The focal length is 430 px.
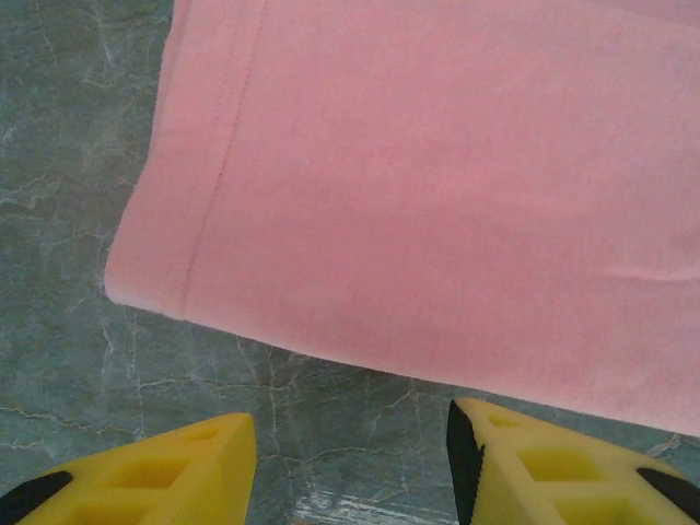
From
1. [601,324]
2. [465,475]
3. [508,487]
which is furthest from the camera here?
[601,324]

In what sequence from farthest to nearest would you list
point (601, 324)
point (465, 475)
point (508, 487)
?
1. point (601, 324)
2. point (465, 475)
3. point (508, 487)

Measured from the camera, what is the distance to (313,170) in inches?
5.51

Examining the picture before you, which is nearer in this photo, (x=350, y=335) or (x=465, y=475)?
(x=465, y=475)

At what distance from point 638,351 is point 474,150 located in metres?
0.083

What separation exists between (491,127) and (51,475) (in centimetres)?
14.1

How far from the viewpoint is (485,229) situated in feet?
0.452

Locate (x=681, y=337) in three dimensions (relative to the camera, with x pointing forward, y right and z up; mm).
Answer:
(135, 107, -23)

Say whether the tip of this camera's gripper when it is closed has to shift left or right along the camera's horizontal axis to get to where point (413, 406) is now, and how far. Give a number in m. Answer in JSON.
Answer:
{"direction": "right", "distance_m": 0.021}

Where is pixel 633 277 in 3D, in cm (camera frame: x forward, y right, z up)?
(13.6, 9.2, -0.4)

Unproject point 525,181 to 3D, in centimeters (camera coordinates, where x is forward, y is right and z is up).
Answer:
(13.8, 5.8, 2.7)

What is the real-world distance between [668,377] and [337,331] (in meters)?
0.106

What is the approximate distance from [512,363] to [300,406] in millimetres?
69

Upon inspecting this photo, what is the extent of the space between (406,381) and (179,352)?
74 mm

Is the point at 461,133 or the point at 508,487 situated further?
the point at 461,133

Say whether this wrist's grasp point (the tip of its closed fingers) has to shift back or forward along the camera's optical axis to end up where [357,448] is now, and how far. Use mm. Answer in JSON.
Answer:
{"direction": "forward", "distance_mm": 44}

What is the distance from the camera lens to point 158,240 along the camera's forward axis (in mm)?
141

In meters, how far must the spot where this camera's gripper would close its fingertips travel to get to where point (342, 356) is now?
0.045

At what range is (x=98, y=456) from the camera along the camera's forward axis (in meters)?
0.071

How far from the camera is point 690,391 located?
0.135 metres

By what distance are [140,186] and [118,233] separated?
0.68 inches

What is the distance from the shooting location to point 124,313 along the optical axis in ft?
0.463

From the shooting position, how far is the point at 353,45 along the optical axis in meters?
0.140

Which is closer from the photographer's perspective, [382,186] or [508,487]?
[508,487]

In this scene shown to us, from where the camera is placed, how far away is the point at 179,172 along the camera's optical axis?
141 mm

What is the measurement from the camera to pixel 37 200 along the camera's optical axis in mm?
143

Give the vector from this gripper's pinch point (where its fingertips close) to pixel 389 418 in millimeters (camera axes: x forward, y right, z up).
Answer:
(44, 13, -15)
